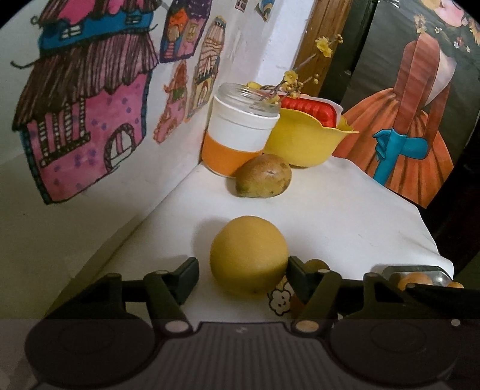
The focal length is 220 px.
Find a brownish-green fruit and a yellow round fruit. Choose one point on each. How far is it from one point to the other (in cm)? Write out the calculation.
Brownish-green fruit: at (264, 176), depth: about 24.4 cm
Yellow round fruit: at (249, 253), depth: about 13.3 cm
Difference in the image plane: about 6.6 cm
Depth difference = 24.4 - 13.3 = 11.1 cm
Distance = sqrt(difference in the image plane^2 + depth difference^2) = sqrt(6.6^2 + 11.1^2) = 12.9 cm
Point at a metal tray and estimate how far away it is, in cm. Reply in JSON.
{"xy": [394, 272], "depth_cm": 21.3}
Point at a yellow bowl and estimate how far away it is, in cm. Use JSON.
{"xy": [299, 138], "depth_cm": 30.3}
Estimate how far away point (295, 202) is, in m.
0.287
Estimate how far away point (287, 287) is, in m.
0.179
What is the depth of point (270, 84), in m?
0.449
